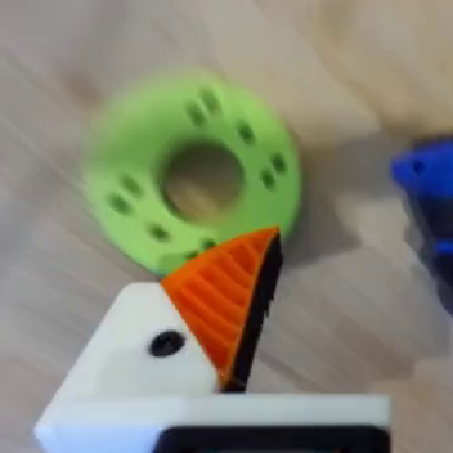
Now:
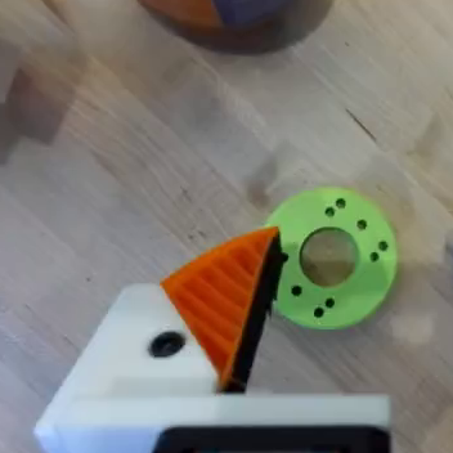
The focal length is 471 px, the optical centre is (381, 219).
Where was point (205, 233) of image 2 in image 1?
[3, 153]
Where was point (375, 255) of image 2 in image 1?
[268, 178]
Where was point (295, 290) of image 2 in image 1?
[156, 232]
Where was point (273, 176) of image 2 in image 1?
[103, 57]
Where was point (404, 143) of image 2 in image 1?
[305, 11]
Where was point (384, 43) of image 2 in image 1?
out of view
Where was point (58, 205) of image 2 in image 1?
out of view
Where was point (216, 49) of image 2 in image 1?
out of view
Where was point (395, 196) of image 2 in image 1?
[295, 89]
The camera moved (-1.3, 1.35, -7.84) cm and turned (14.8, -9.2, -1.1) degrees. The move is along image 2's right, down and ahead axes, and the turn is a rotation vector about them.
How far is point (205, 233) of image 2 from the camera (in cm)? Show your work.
Match in image 1: (3, 153)
Lens distortion: small
Corrected for the turn = (3, 153) rotated by (-14.8, 9.2, 1.1) degrees = (115, 270)
Shift in x = 115 − 205 = -90 px
Pixels from centre = 115 − 381 = -266 px
Depth = (focal length × move right − pixels from centre × move ahead) ÷ shift = (471 × (-1.3) − (-266) × (-7.84)) ÷ (-90) = (-612.3 − 2085.44) ÷ (-90) = -2697.74 ÷ (-90) = 30.0 cm
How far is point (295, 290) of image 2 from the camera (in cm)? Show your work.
Match in image 1: (156, 232)
Lens distortion: small
Corrected for the turn = (156, 232) rotated by (-14.8, 9.2, 1.1) degrees = (235, 349)
Shift in x = 235 − 295 = -60 px
Pixels from centre = 235 − 381 = -146 px
Depth = (focal length × move right − pixels from centre × move ahead) ÷ shift = (471 × (-1.3) − (-146) × (-7.84)) ÷ (-60) = (-612.3 − 1144.64) ÷ (-60) = -1756.94 ÷ (-60) = 29.3 cm
